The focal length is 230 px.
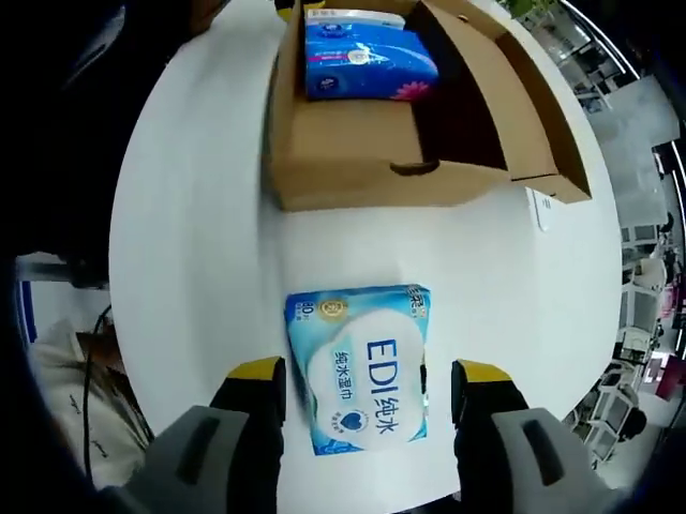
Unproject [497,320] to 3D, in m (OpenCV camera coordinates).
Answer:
(0.164, 0.070, 0.224)

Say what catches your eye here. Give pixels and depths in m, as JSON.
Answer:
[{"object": "wet-wipe pack", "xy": [362, 367], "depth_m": 0.124}, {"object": "open shoe box", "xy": [370, 166], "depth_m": 0.113}, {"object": "white table", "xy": [193, 268], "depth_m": 0.171}]

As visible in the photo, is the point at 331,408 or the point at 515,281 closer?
the point at 331,408

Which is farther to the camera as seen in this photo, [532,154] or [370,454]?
[370,454]

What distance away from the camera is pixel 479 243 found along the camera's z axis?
0.222 meters

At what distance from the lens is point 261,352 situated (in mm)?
180

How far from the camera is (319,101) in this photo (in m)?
0.195

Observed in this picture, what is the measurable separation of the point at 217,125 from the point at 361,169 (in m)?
0.195

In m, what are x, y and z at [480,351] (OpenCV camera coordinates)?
(0.140, 0.104, 0.218)

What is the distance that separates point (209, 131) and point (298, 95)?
0.347ft

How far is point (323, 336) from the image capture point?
128mm

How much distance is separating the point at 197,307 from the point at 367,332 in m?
0.163

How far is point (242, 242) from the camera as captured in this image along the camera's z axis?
18.1 centimetres

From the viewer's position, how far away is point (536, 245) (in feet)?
0.792

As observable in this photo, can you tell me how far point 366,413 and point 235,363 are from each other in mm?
132

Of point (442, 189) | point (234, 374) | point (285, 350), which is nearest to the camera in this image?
point (234, 374)

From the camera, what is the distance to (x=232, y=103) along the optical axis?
0.180 metres

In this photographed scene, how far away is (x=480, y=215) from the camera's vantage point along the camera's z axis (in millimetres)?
224
